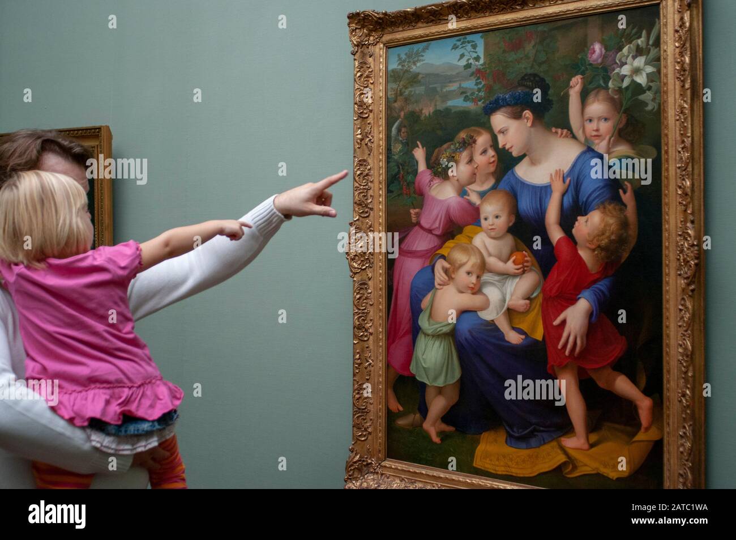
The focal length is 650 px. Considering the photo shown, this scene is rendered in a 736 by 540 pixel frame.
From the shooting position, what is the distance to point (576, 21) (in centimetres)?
249

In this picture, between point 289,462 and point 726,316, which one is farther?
point 289,462

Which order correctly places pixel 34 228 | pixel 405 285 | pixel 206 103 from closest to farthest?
pixel 34 228, pixel 405 285, pixel 206 103

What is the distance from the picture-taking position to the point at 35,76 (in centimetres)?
392

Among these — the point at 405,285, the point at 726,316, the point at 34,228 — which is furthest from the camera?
the point at 405,285

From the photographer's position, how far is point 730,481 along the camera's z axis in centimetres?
230

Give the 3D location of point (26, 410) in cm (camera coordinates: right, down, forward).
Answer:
(-77, 32, 147)

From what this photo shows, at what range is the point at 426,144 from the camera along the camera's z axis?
279cm

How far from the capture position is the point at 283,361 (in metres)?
3.19

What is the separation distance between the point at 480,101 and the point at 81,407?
6.28 ft

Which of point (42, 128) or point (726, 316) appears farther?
point (42, 128)

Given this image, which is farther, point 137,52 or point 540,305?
point 137,52

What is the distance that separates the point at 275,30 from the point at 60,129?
143cm

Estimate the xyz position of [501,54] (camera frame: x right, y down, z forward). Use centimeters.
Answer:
(54, -88, 263)

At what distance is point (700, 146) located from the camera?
230cm

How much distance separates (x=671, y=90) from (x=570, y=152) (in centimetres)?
40

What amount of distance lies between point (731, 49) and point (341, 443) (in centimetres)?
226

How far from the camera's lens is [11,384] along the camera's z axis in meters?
1.47

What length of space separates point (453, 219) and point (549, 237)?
16.2 inches

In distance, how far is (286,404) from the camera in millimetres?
3182

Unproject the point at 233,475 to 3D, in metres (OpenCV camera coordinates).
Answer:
(-0.69, 1.05, 3.31)

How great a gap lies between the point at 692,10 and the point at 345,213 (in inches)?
63.2

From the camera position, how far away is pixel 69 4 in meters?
3.82
